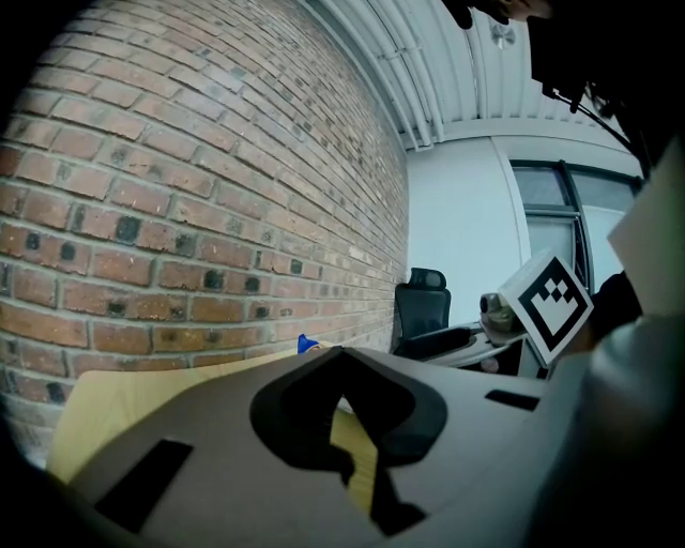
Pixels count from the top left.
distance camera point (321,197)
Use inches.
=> 20.1 in
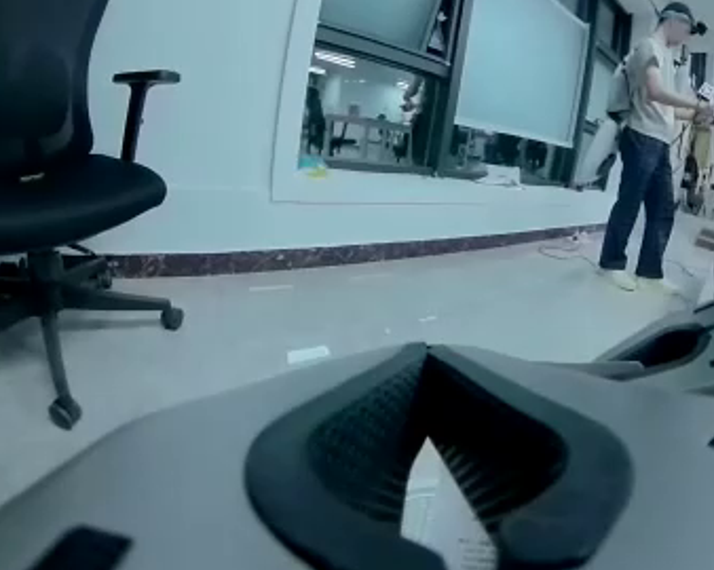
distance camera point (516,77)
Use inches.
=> 71.1 in
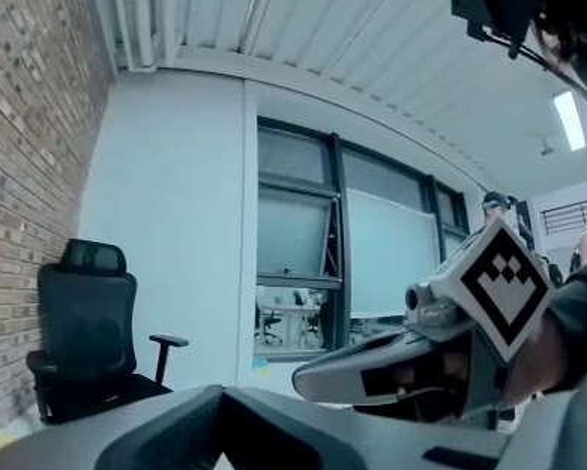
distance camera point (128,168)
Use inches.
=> 47.8 in
